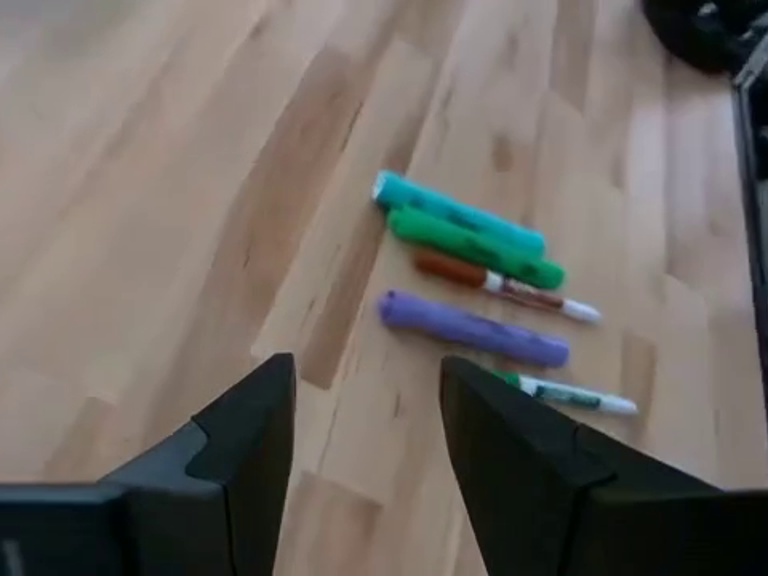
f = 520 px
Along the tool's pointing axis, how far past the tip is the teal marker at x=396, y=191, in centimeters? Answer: ~21.9 cm.
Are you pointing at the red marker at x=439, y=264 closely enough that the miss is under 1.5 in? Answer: No.
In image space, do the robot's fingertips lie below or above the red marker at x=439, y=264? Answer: Below.
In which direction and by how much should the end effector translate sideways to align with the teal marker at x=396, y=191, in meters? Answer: 0.029 m to the right.
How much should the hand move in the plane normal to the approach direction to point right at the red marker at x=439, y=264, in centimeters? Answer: 5.5 cm to the right; 3.5 cm down.
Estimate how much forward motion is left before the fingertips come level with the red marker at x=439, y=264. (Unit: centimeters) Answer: ~20.1 cm.
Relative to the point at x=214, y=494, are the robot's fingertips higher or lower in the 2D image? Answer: Higher.
